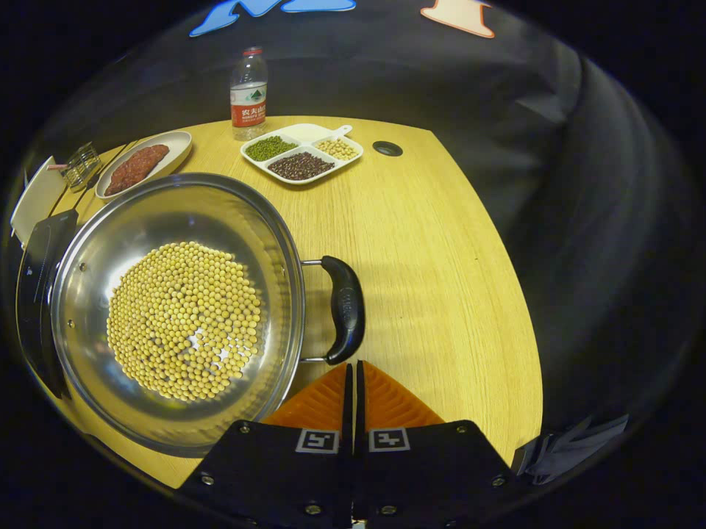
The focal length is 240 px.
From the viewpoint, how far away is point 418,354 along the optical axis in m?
0.185

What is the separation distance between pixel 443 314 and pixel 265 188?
0.854 feet

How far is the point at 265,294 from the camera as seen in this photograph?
180mm

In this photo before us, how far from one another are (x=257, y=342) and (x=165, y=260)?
0.441 feet

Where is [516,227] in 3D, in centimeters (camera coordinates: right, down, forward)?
(47.2, -12.5, 55.2)

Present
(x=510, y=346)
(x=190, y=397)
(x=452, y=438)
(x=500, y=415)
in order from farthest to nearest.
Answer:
(x=510, y=346)
(x=500, y=415)
(x=190, y=397)
(x=452, y=438)

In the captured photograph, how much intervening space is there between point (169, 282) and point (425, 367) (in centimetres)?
24.8

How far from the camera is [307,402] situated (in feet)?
0.293

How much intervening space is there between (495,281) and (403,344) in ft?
0.488

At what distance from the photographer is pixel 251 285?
0.185 m

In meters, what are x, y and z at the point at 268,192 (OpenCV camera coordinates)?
(-0.102, -0.101, 0.262)

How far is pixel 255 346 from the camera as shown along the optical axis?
0.161m

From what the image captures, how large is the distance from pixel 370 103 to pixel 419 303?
1.530ft

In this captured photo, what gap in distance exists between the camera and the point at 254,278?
7.33 inches

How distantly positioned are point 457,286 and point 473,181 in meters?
0.457

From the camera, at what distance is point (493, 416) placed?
154 millimetres

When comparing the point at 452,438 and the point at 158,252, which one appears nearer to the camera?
the point at 452,438

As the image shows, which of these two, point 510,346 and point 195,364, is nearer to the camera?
point 195,364

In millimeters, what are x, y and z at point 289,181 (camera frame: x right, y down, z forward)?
(-74, -110, 251)

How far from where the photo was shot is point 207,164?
27.9 centimetres

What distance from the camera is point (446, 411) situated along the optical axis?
0.156 metres

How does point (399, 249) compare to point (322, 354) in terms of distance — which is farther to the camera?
point (399, 249)

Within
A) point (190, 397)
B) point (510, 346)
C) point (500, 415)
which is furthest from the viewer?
point (510, 346)
